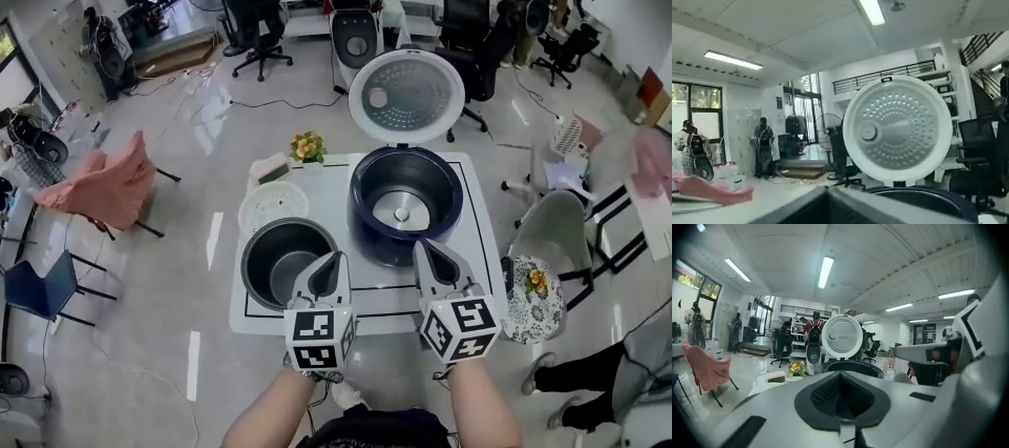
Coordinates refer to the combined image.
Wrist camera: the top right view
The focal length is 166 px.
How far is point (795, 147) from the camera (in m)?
5.208
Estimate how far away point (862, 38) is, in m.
3.331
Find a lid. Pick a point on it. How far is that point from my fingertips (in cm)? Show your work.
Where the fingertips would meet: at (818, 186), depth ≈ 10.7 cm
Lid: at (896, 129), depth ≈ 40.1 cm
Forward = object depth - fingertip depth = 40.1 - 10.7 = 29.4 cm
Right of the fingertips ≈ 17.9 cm
Down from the fingertips ≈ 0.1 cm
Total distance = √(forward² + right² + down²) = √(29.4² + 17.9² + 0.1²) = 34.4 cm
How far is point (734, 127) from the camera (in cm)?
398.5
